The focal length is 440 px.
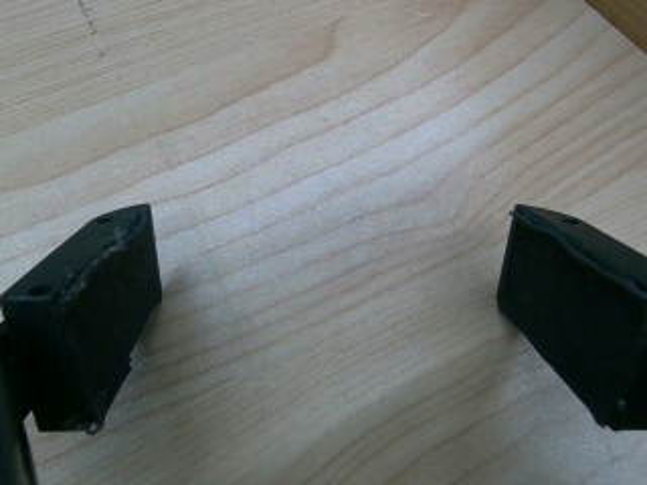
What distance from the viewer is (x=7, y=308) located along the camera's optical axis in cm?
5.8

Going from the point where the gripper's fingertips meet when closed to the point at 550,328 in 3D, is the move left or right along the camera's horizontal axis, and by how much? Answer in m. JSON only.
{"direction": "right", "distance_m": 0.038}

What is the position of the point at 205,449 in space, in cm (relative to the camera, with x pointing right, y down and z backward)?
(-2.3, 4.1, -8.5)

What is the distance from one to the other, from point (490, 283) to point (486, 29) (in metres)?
0.085

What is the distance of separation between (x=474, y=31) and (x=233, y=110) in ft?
0.260

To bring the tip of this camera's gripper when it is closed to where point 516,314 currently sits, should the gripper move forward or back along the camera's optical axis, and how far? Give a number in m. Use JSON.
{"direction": "back", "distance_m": 0.019}

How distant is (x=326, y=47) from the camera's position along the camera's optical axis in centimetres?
13.3

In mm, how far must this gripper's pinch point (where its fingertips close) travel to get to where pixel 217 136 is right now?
45

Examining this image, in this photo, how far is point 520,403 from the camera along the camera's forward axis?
0.305 feet

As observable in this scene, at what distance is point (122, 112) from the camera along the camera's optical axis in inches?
4.68

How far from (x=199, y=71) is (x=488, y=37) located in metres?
0.089

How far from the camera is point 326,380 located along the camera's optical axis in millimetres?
92

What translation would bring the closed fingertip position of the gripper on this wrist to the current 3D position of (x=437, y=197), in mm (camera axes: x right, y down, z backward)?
(25, -14, -1)

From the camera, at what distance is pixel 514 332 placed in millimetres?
99

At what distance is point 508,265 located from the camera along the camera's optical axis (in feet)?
0.296

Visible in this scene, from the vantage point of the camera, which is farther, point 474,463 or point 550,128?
point 550,128

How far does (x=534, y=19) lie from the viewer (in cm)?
14.2

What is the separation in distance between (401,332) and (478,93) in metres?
0.074

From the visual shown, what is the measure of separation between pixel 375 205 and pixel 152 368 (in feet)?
0.210

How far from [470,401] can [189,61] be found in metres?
0.117

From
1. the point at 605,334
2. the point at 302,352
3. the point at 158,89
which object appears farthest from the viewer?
the point at 158,89

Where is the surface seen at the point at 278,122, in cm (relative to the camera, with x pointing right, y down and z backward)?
(-1.3, -3.3, -12.0)

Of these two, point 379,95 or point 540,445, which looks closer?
point 540,445

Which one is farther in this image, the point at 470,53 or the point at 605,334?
the point at 470,53

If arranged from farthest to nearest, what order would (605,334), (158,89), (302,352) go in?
1. (158,89)
2. (302,352)
3. (605,334)

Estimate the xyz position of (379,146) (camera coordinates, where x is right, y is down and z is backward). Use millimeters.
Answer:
(15, -26, -118)

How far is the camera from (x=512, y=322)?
0.318ft
